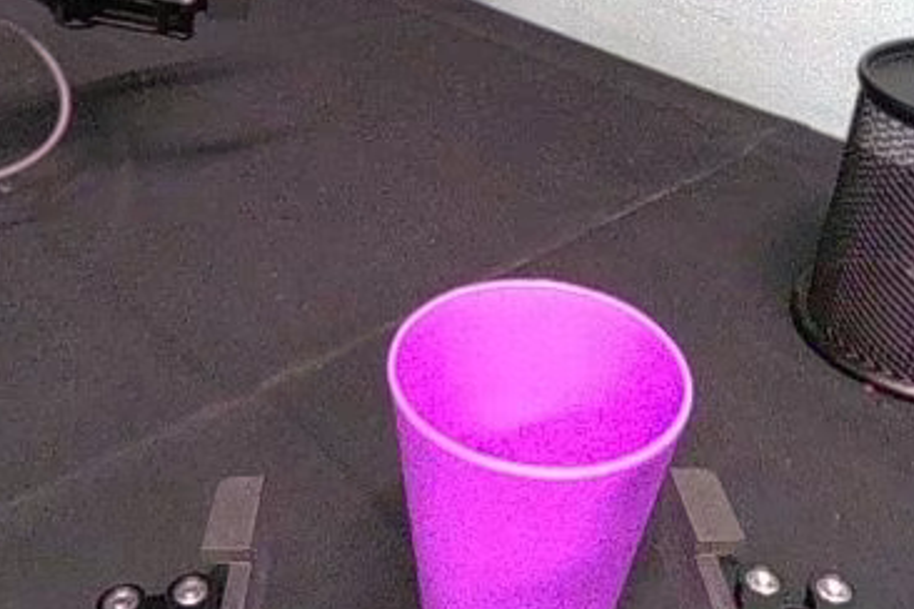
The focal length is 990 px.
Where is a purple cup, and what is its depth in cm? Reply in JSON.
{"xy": [538, 393], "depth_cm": 24.3}
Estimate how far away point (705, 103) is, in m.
0.535
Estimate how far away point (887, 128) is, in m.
0.302
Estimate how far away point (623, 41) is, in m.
0.959
